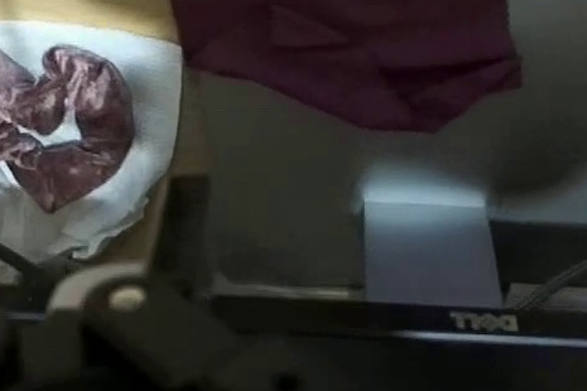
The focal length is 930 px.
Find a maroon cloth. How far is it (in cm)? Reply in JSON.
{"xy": [346, 13], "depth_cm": 46.2}
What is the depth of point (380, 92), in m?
0.468
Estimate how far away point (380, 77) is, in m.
0.471
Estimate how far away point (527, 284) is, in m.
0.562
